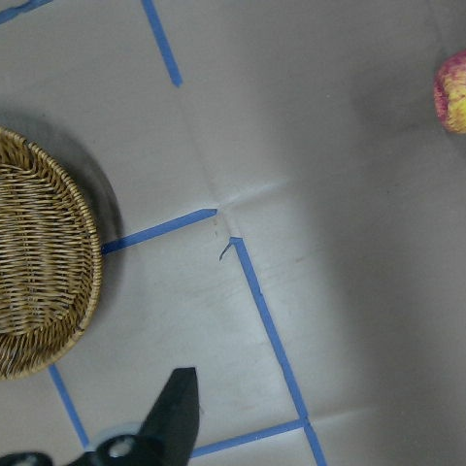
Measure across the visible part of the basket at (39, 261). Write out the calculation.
True size ≈ 20.6 cm
Opposite edges: (38, 147), (38, 370)
Size in the image = 370 - 147 = 223 px
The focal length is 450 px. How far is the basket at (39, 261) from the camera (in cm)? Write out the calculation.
Depth = focal length * true size / size in the image = 450 * 20.6 / 223 = 41.6 cm
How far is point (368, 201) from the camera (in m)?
0.419
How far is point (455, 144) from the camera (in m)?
0.406
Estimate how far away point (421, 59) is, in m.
0.396
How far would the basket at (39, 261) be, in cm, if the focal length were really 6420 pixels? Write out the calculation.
Depth = focal length * true size / size in the image = 6420 * 20.6 / 223 = 593.1 cm
